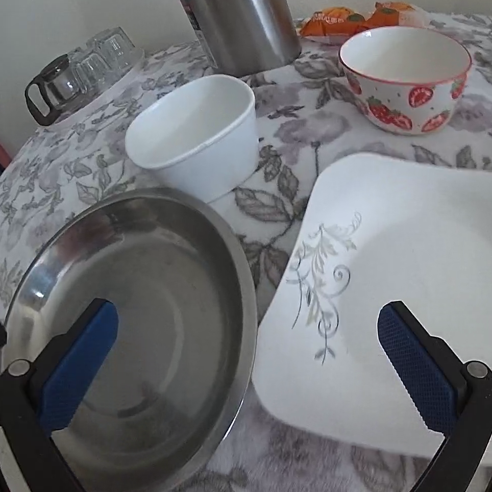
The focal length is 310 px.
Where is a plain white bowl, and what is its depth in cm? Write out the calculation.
Location: (218, 145)
Endpoints: (152, 173), (254, 105)
Size in the image = √((254 − 152)² + (173 − 105)²) = 123 px
Physical size ≈ 8.6 cm
Distance = focal length × physical size ÷ size in the image = 310 × 8.6 ÷ 123 = 21.7 cm
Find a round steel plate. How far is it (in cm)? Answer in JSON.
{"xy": [161, 403], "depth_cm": 16.3}
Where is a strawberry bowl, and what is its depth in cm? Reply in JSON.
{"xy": [405, 74], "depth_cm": 26.0}
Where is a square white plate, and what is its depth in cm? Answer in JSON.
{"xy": [467, 246], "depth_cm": 15.4}
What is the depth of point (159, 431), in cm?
15.2
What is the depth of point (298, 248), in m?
0.176
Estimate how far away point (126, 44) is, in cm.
53.7
